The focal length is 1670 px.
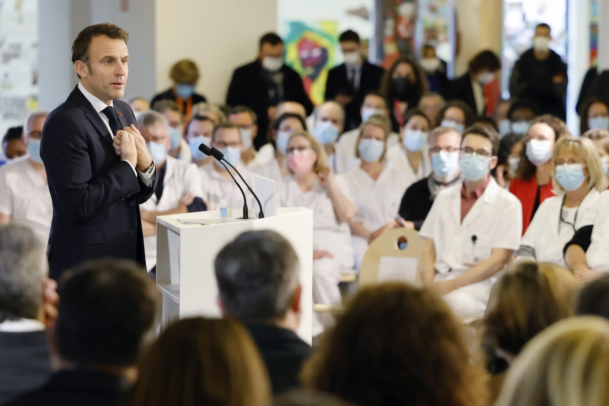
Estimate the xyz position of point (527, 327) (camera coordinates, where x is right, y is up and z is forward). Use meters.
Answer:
(0.57, -0.32, 4.27)

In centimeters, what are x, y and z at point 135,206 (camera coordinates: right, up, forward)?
(-63, -1, 627)

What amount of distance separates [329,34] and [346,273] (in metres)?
10.8

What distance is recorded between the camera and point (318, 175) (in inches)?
454

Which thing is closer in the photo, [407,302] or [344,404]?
[344,404]

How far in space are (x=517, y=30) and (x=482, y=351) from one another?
53.2 ft

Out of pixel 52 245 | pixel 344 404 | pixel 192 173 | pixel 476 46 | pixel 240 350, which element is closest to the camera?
pixel 344 404

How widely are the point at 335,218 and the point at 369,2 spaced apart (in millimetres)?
11081

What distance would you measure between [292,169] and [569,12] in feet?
34.0

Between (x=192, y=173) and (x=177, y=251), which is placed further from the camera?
(x=192, y=173)

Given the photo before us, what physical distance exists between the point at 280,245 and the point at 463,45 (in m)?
17.0

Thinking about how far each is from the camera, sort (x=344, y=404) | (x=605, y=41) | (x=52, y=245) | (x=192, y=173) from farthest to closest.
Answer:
1. (x=605, y=41)
2. (x=192, y=173)
3. (x=52, y=245)
4. (x=344, y=404)

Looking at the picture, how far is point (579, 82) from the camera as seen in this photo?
21.7 meters

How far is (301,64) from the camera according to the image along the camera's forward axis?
70.9 feet

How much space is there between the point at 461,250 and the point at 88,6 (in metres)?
10.4

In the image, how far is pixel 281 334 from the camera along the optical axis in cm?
392

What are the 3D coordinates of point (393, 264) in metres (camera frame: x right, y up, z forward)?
(0.51, -0.35, 9.64)

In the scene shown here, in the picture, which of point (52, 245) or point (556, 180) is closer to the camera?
point (52, 245)

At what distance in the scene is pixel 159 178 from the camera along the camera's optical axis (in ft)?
33.9

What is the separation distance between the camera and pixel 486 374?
4.63 metres

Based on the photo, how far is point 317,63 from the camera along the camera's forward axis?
21737mm

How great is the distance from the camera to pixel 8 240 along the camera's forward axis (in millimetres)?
4065

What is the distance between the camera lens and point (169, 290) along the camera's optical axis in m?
6.64
